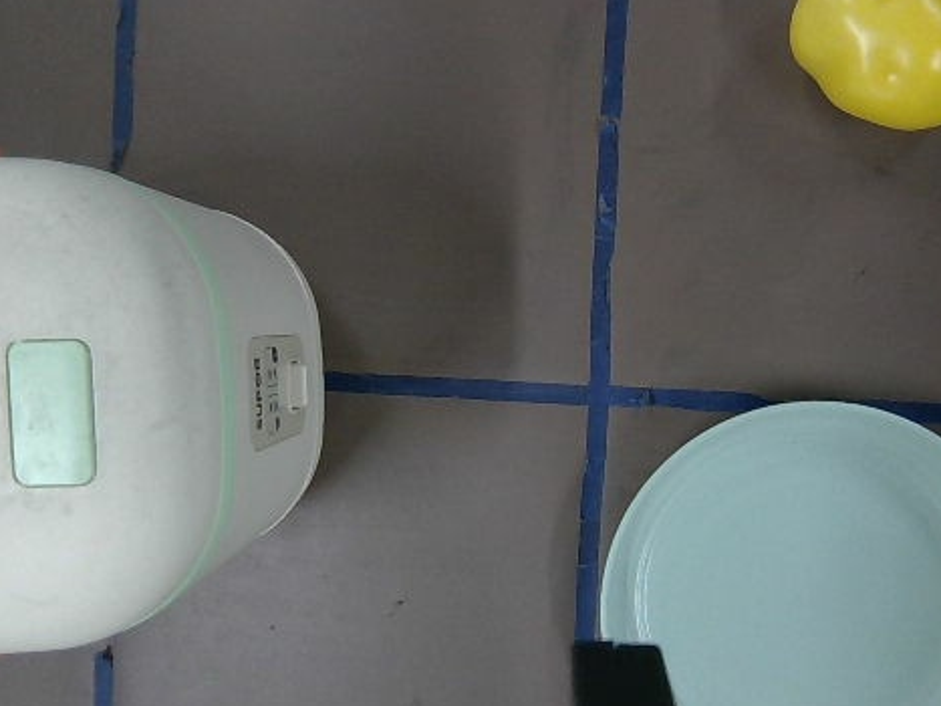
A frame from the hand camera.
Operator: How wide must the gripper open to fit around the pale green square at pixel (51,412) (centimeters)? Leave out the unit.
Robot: 2.5
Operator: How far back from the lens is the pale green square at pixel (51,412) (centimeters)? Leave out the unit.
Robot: 28.6
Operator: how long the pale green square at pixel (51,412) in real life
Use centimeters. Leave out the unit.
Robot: 4.5
